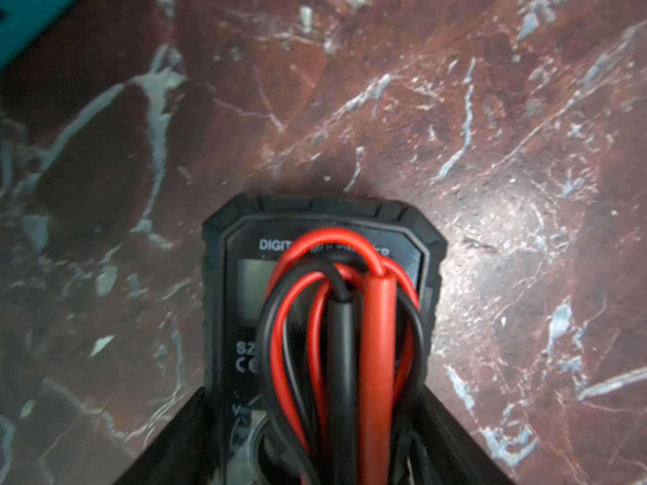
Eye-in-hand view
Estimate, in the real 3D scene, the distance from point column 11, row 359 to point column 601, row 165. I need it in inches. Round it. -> ~10 inches
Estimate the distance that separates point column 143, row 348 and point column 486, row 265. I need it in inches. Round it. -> ~6 inches
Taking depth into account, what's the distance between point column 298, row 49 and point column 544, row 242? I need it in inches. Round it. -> ~4 inches
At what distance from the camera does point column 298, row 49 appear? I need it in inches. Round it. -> ~4 inches
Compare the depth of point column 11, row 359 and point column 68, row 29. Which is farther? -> point column 11, row 359
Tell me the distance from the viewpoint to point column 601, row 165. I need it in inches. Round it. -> ~4 inches
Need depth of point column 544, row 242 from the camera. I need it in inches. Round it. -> ~4 inches
